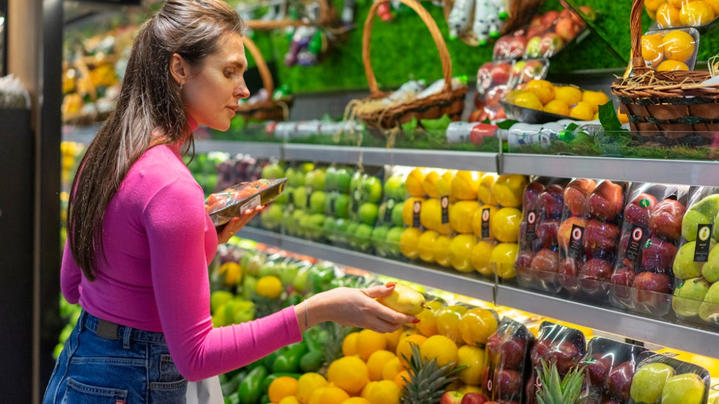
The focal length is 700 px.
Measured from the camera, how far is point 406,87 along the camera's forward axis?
9.73 ft

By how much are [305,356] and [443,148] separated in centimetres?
98

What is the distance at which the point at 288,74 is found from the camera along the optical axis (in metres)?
4.45

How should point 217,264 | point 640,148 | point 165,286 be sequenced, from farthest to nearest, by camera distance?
point 217,264 > point 640,148 > point 165,286

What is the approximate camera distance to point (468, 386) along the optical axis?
6.81ft

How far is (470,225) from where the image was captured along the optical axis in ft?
7.77

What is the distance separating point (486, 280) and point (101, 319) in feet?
3.72

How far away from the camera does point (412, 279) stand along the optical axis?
2.40 m

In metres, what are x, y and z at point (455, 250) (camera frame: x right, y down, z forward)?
(0.32, 0.16, 2.32)

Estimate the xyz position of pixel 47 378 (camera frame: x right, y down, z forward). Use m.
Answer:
(-1.46, 0.83, 3.28)

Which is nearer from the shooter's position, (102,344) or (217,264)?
(102,344)

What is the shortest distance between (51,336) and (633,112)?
2766mm

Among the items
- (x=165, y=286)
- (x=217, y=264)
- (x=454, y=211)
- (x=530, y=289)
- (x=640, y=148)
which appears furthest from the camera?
(x=217, y=264)

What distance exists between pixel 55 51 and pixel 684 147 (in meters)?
2.79

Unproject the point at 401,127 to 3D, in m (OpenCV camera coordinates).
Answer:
(0.16, -0.28, 2.68)

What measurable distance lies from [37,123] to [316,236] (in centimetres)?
135

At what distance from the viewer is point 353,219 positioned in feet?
9.77

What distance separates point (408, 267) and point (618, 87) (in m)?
0.99

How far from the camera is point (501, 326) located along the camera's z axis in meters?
2.07

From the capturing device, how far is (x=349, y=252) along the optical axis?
8.95 feet

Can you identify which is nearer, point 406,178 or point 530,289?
point 530,289

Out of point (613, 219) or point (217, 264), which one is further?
point (217, 264)

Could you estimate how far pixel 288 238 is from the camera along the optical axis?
312 centimetres
